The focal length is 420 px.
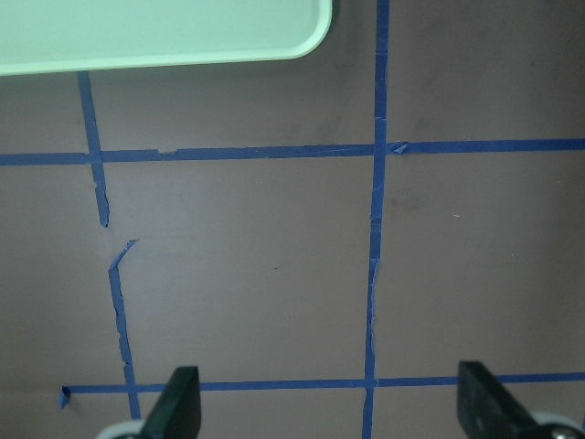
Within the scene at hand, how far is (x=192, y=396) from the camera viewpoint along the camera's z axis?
136mm

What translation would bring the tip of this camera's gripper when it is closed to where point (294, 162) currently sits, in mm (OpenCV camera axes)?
(-11, -109, 209)

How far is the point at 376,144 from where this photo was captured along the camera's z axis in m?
0.37

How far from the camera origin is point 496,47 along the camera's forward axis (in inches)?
13.46

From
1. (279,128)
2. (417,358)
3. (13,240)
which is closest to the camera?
(279,128)

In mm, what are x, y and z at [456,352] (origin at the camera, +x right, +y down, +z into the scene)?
(166, 134, 433)

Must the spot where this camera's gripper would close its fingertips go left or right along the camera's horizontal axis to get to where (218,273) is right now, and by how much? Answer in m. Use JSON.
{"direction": "left", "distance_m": 0.083}

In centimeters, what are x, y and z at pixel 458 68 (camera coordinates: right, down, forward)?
(13.5, -12.5, 34.7)

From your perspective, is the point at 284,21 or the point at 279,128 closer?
the point at 284,21

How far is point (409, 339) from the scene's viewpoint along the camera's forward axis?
16.82 inches

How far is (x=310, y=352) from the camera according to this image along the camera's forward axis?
1.412 feet

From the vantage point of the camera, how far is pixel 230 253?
1.300 feet

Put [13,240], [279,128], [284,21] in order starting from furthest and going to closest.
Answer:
[13,240] > [279,128] > [284,21]

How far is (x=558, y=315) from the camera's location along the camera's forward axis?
1.380ft

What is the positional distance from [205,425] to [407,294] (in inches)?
10.18

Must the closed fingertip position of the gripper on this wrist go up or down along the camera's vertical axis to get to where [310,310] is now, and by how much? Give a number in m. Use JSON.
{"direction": "down", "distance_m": 0.030}

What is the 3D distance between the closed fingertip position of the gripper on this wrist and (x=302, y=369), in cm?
29.2

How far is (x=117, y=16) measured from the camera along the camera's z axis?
33.0 centimetres

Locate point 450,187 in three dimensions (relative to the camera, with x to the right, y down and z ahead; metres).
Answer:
(0.139, -0.030, 0.378)

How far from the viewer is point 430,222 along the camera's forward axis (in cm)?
38.9

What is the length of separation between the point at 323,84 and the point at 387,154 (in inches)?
3.18

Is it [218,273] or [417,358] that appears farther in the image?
[417,358]

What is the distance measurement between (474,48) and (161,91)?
25.8cm

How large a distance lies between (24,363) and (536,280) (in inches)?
20.37

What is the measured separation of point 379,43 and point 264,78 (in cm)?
9.7

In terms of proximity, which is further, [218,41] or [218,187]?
[218,187]

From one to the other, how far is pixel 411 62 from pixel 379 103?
40 millimetres
